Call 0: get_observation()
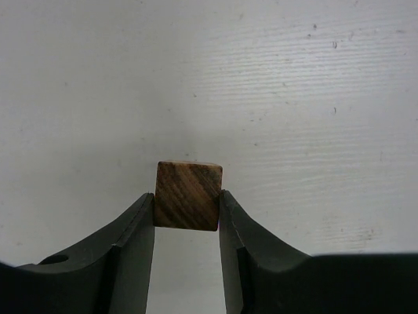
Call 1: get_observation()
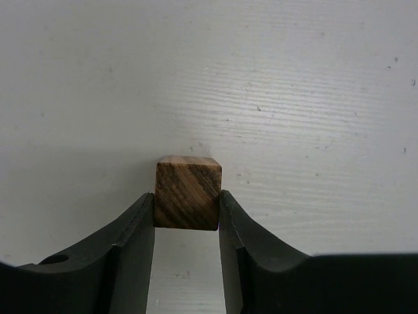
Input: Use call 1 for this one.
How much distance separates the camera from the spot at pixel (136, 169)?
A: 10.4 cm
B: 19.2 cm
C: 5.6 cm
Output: B
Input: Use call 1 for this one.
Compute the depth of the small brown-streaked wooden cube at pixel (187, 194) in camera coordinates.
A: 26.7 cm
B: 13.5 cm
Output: B
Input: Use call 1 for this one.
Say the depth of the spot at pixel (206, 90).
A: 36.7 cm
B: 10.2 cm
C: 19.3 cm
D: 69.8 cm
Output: C
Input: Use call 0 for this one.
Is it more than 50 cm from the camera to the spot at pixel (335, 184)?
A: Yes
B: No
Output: B
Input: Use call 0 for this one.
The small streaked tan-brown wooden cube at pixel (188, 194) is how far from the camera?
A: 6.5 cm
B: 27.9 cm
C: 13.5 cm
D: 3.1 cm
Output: C
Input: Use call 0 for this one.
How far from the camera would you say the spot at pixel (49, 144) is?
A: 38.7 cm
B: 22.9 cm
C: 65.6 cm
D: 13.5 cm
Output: B
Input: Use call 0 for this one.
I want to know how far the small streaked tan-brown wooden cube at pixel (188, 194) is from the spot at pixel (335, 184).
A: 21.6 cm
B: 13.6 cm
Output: B
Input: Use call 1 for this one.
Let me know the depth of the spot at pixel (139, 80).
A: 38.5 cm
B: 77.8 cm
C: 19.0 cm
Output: C
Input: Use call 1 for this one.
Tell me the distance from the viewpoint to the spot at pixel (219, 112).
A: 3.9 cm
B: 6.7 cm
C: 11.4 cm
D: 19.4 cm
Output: D
